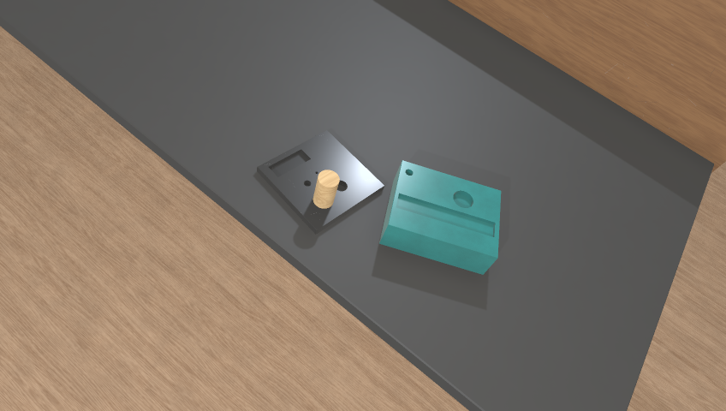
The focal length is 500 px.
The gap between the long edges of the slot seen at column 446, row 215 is 29 millimeters.
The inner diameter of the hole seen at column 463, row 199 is 35 millimeters.
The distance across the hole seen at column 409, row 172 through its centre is 14 millimeters.
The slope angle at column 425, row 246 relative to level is 90 deg.
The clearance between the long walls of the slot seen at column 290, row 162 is 26 millimeters.
